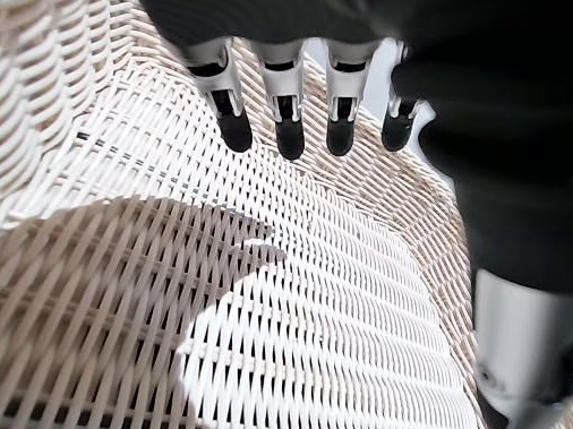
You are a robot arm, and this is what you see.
The front-to-back separation from the spot at (293, 84) back to the spot at (343, 208) is 15.6 cm.
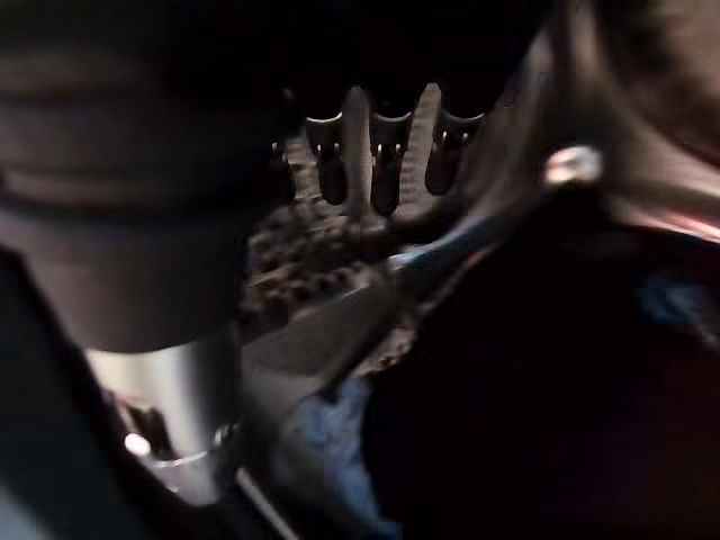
The front-to-back separation from the spot at (133, 387) back to the spot at (334, 236) is 7.6 cm.
